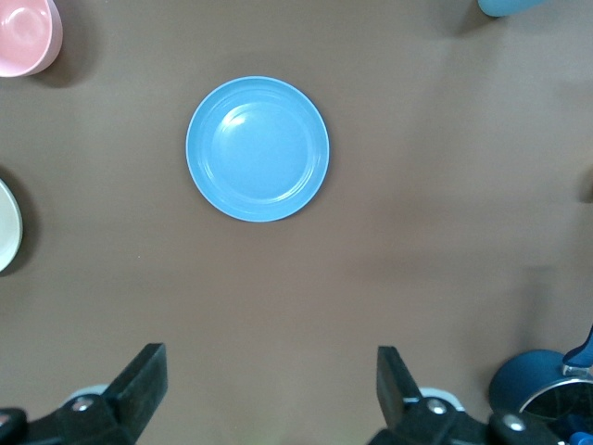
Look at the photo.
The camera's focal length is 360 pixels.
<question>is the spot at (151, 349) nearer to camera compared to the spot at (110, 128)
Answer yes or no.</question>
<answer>yes</answer>
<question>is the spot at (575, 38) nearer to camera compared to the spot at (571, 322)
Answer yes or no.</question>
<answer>yes</answer>
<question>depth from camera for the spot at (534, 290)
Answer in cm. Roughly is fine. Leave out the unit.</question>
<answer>56</answer>
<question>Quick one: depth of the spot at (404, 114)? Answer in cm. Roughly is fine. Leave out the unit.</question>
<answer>50</answer>
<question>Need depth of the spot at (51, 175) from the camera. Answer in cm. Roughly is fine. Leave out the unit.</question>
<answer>53</answer>
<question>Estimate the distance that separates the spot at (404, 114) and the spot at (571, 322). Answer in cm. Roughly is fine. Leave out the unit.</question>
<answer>43</answer>
